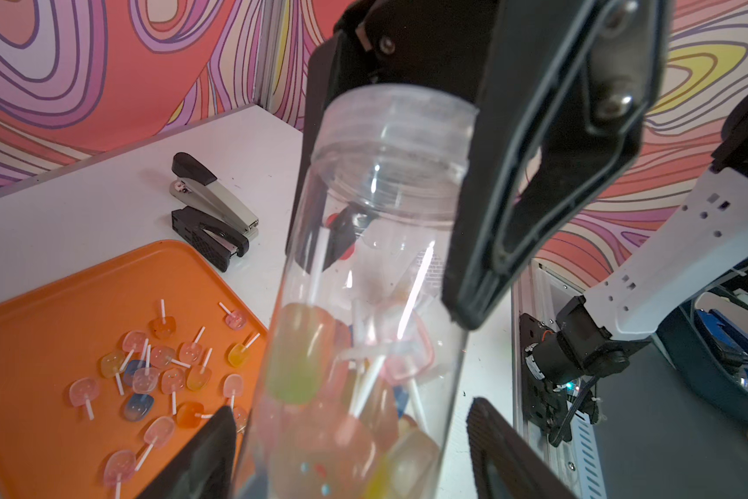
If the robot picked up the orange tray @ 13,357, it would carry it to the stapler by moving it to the right in the frame.
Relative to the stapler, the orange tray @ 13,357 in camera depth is closer.
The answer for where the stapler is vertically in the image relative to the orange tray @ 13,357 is up.
